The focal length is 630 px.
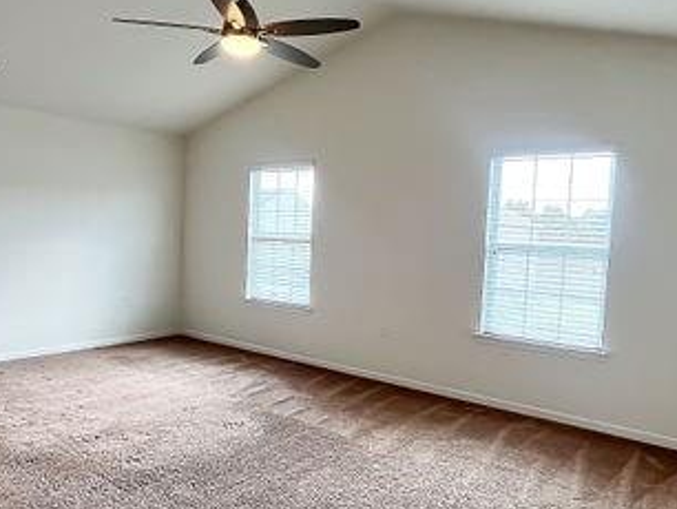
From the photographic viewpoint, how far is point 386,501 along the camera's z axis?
3331 millimetres

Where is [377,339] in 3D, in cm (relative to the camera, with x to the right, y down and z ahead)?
(33, 79, 578)

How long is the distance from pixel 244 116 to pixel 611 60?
3720mm

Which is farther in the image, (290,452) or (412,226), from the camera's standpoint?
(412,226)

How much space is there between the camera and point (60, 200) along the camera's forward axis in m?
6.35

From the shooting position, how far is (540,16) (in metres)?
4.53

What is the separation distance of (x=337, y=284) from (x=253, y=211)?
1437 millimetres

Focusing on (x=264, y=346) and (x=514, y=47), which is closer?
(x=514, y=47)

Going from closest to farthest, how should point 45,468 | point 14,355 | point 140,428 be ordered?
point 45,468 < point 140,428 < point 14,355

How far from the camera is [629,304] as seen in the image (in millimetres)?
4523

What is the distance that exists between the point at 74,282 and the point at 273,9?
11.8 feet

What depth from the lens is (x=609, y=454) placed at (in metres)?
4.22

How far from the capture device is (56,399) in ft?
15.7

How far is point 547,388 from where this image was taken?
487 cm

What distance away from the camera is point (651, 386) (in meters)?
4.47

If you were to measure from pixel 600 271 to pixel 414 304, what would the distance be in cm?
152

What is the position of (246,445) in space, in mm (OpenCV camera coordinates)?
(-610, 1251, 4028)

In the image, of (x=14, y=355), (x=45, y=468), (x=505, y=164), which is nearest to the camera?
(x=45, y=468)

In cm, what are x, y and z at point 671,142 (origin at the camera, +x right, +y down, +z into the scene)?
(217, -73, 434)

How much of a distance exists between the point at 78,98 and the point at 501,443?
482 cm

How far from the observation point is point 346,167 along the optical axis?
597 cm

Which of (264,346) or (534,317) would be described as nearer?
(534,317)

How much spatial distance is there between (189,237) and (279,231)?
151 cm
